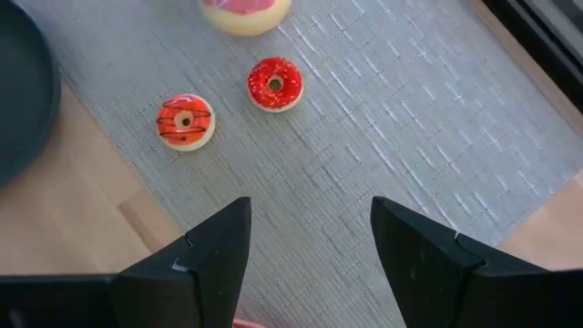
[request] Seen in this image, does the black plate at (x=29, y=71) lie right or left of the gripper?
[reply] left
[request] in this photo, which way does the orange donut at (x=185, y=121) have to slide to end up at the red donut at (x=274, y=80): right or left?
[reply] right
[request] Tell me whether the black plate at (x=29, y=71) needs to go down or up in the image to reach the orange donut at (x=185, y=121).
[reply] down
